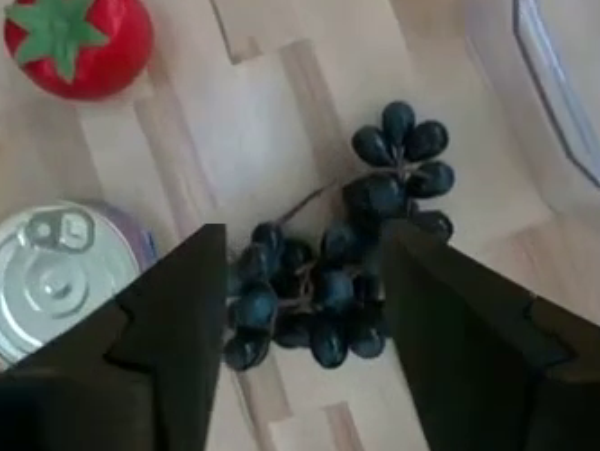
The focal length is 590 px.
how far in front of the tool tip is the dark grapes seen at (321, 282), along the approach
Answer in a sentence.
The fingertips would come level with the dark grapes seen at (321, 282) after a forward move of 13.1 centimeters.
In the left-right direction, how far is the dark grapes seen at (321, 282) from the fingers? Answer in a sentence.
Measured left/right from the fingertips, the dark grapes seen at (321, 282) sits 1.7 centimeters right.
